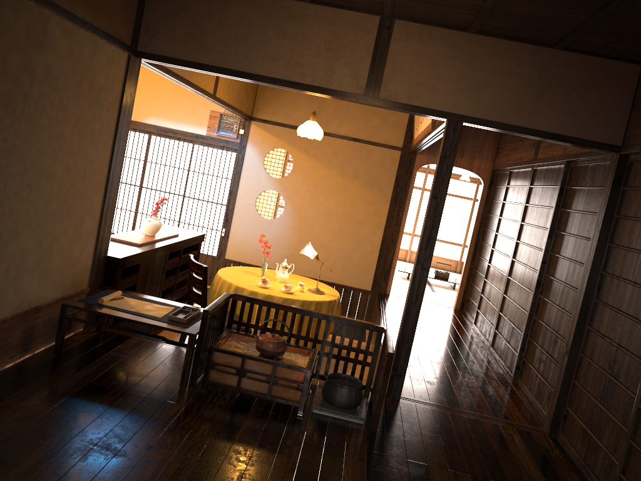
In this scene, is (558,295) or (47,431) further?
(558,295)

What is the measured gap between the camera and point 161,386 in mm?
3383

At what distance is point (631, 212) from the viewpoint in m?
3.53

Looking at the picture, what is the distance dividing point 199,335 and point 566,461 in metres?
2.45

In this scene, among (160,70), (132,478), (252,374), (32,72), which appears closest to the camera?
(132,478)

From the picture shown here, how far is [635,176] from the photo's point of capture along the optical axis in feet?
11.7

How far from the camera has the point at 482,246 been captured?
24.5 feet

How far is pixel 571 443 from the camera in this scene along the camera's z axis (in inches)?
144

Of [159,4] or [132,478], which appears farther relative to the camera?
[159,4]

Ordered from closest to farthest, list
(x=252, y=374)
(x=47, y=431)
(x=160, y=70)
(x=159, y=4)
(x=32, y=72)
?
(x=47, y=431) → (x=32, y=72) → (x=252, y=374) → (x=159, y=4) → (x=160, y=70)

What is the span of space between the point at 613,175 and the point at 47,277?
12.3 ft

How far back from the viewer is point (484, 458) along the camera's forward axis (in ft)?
10.9

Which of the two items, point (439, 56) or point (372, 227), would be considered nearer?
point (439, 56)

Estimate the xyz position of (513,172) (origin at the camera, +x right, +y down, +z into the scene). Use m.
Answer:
(2.27, -0.61, 6.51)

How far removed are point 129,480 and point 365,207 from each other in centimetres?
573

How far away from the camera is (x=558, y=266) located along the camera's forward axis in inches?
180

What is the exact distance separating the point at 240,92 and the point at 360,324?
4.05 m

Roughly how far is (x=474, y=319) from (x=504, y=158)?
6.75 feet

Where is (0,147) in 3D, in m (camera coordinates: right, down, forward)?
(-1.60, -0.38, 2.77)

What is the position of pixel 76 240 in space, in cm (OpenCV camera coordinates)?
(-163, 11, 371)

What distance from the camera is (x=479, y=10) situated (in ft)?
10.9

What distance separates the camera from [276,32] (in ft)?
12.7

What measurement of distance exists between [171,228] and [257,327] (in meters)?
2.59
